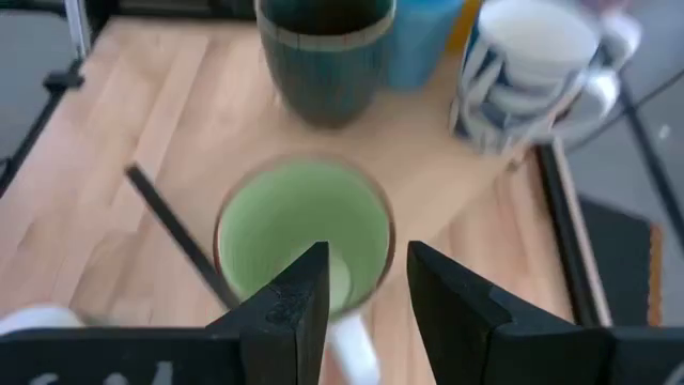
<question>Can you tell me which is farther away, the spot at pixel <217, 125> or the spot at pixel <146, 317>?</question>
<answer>the spot at pixel <217, 125></answer>
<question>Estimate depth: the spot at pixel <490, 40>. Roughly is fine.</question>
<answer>23 cm</answer>
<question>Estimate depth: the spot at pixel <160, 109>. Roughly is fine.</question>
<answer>53 cm</answer>
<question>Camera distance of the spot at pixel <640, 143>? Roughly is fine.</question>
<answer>158 cm</answer>
